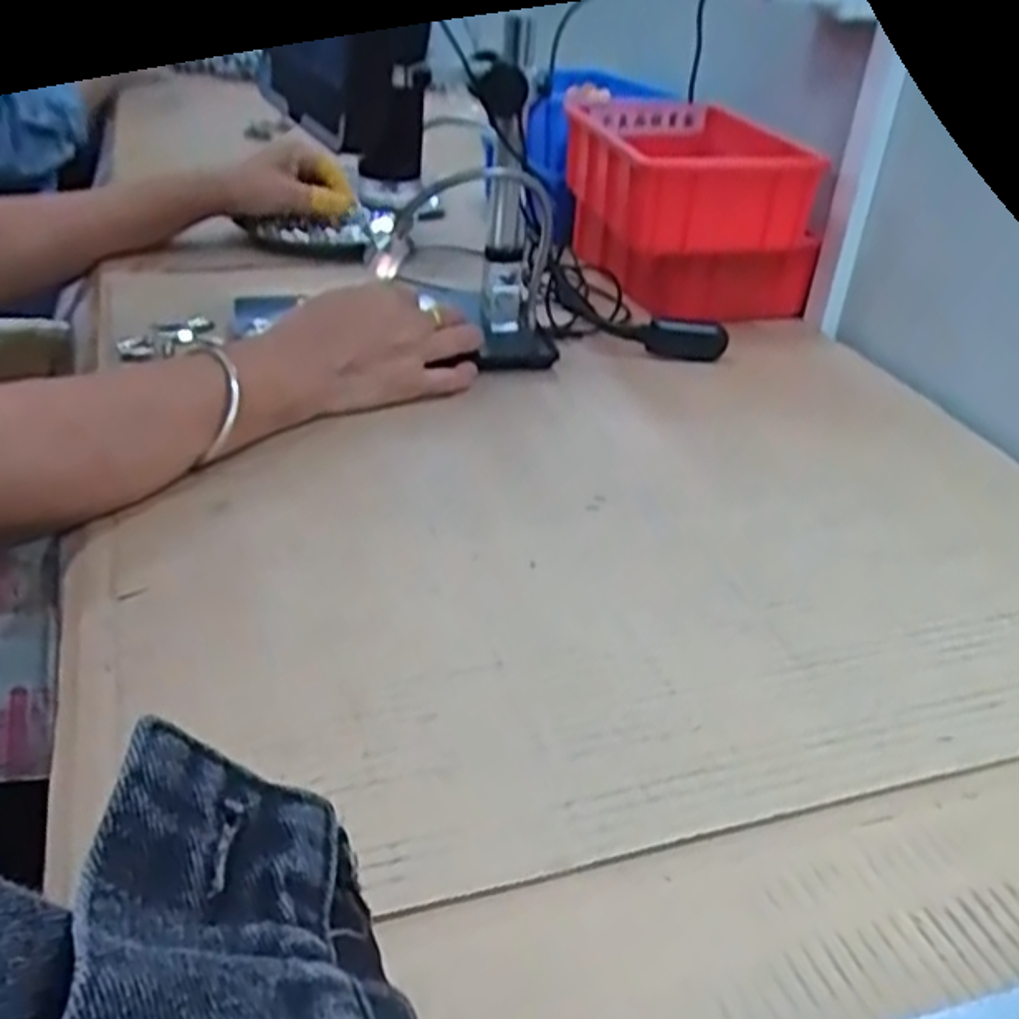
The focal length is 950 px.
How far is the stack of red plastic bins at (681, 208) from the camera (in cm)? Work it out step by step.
Edge pixels: (567, 167), (830, 167)
True size ≈ 19.6 cm
Size in the image = 830 − 567 = 263 px
Depth = focal length × true size / size in the image = 950 × 19.6 / 263 = 70.8 cm
